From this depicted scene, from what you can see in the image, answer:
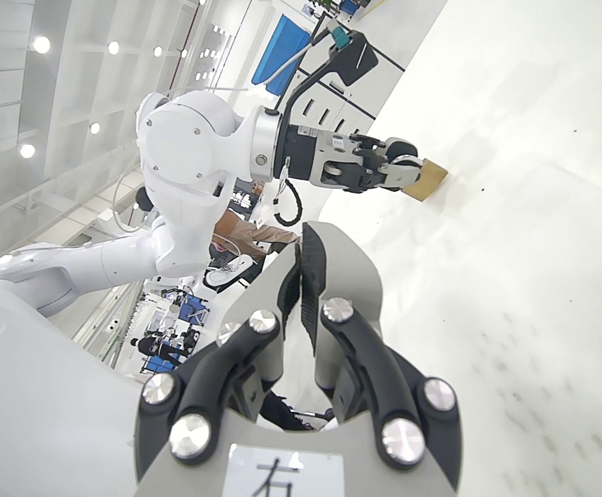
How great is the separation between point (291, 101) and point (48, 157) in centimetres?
503.3

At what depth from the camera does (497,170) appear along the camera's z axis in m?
0.266

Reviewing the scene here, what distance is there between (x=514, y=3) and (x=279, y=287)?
0.468m

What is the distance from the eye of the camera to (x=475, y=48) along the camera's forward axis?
14.69 inches

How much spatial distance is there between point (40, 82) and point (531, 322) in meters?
4.751

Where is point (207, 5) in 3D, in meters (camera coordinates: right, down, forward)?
(-1.770, -4.645, 5.058)

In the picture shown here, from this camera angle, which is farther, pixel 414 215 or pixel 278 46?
pixel 278 46

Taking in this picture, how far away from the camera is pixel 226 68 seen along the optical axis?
5516 millimetres

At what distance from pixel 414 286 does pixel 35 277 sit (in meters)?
0.607

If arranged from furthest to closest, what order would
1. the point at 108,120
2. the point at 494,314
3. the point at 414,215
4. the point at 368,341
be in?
the point at 108,120
the point at 414,215
the point at 494,314
the point at 368,341

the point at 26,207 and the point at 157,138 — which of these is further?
the point at 26,207

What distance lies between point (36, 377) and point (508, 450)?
48.4 centimetres

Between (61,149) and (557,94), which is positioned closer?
(557,94)

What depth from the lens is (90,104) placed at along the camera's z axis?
3899 mm

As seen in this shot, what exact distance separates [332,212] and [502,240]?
1.334ft

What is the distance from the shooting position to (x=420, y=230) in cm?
33.1

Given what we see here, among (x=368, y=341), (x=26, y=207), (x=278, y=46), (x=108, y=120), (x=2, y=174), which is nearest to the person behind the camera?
(x=368, y=341)

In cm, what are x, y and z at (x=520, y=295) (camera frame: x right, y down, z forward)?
(14.8, 3.2, 20.0)

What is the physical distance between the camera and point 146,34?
4.285m

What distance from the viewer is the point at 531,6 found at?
0.300 meters

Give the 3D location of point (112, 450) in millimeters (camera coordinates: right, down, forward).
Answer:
(-235, 254, 333)

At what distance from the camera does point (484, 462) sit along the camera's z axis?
0.572ft

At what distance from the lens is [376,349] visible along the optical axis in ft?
0.252
